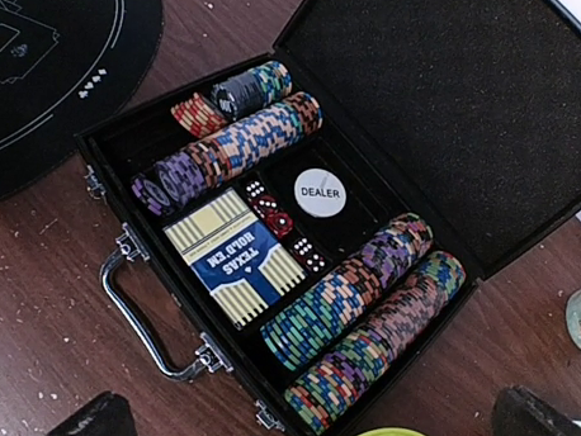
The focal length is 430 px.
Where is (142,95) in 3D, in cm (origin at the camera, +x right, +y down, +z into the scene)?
(-13.9, -11.2, 37.5)

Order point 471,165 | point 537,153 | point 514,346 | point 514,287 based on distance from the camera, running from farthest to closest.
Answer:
point 514,287 → point 514,346 → point 471,165 → point 537,153

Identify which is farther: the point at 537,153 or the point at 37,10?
the point at 37,10

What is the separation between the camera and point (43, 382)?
0.827ft

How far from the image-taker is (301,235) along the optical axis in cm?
34.1

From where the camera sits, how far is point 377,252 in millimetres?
321

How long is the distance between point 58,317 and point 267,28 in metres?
0.37

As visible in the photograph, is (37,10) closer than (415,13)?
No

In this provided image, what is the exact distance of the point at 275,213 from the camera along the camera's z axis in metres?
0.34

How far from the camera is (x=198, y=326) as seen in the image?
0.28 metres

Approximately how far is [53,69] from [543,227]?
462 millimetres

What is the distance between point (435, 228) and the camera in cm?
35.3

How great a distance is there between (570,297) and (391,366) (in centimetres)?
27.4

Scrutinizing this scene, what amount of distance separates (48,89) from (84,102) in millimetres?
40

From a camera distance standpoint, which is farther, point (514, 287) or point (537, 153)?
point (514, 287)

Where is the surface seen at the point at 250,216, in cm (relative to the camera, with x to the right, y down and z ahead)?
(-3.0, -0.1, 32.4)

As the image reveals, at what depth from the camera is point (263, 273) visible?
0.30 metres

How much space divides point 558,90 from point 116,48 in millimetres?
403

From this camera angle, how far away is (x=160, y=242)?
0.28 meters

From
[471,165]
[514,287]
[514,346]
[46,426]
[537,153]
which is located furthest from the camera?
[514,287]

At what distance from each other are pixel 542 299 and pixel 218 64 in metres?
0.42

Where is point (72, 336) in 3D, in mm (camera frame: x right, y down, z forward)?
(-154, 85, 272)

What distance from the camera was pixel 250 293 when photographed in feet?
0.97
